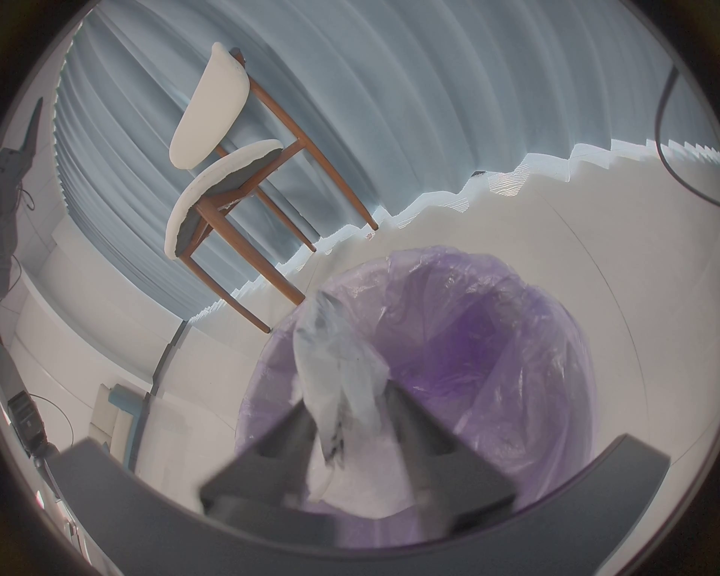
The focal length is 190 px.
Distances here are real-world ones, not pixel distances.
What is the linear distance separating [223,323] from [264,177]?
1.040 metres

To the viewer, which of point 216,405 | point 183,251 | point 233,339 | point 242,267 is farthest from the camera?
point 242,267

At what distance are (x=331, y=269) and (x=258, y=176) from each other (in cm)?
39.0

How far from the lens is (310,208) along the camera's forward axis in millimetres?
752

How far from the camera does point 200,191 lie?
0.233 metres

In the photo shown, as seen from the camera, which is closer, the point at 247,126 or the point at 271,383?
the point at 271,383

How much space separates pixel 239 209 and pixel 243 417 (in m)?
0.868

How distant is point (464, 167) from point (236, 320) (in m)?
1.247

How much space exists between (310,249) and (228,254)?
1.710ft

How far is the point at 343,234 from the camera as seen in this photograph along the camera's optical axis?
0.836m

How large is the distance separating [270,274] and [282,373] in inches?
8.86

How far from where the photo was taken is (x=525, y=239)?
0.322m

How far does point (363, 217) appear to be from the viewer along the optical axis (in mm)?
663

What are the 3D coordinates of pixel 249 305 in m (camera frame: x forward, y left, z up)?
(0.998, 0.614, -0.098)

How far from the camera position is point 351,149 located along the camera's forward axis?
48.0 centimetres

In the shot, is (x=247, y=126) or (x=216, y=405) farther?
(x=216, y=405)

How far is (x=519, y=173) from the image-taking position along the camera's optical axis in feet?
1.391

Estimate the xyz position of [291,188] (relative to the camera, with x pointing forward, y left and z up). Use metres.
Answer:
(0.689, 0.264, 0.389)

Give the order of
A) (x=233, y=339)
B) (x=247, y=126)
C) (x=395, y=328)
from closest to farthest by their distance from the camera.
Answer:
(x=395, y=328)
(x=247, y=126)
(x=233, y=339)

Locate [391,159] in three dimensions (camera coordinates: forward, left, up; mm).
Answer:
(528, -100, 394)

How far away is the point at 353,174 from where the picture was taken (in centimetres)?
60.3

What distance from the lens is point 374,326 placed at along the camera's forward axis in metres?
0.161

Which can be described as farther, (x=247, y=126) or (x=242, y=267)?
(x=242, y=267)
